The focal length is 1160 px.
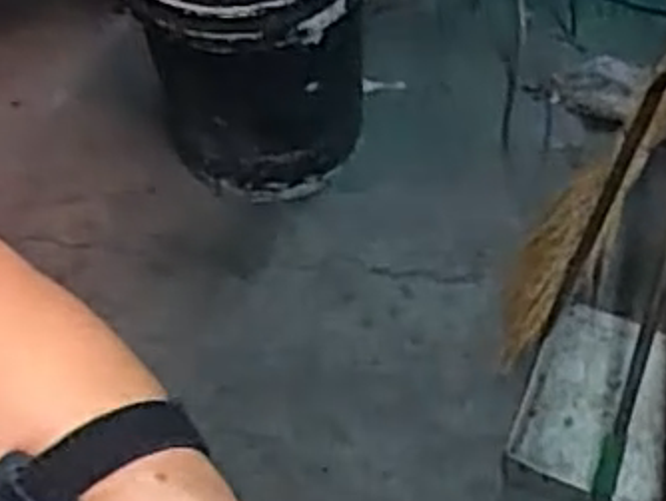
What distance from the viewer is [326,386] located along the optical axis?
59.19 inches

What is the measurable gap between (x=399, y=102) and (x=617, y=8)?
44.7 cm

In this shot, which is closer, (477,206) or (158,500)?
(158,500)

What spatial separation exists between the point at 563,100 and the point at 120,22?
71.3 centimetres

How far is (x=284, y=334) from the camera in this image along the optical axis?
5.022 ft

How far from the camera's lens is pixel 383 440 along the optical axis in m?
1.448

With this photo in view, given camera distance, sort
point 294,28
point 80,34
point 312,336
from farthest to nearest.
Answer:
point 80,34 > point 312,336 > point 294,28

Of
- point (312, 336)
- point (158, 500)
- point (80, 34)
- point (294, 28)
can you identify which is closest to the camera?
point (158, 500)

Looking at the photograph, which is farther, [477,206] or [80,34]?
[80,34]

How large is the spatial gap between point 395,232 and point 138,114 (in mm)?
444

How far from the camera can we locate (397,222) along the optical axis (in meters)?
1.629

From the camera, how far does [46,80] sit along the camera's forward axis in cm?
183.9

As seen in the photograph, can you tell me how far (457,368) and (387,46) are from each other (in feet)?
1.974

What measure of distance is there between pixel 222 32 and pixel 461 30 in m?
0.631

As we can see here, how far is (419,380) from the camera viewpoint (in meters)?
1.483

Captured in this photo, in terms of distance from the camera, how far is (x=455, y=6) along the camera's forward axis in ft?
6.247

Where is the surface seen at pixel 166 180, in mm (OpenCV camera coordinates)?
(-241, -102, 1721)

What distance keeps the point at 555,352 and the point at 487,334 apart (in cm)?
10.3

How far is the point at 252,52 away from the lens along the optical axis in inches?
55.99

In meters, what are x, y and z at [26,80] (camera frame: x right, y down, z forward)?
(-0.466, -0.260, 1.826)

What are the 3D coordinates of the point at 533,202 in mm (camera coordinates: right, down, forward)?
(288, -69, 1646)

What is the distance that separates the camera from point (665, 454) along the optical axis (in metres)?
1.471

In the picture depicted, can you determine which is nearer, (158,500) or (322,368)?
(158,500)
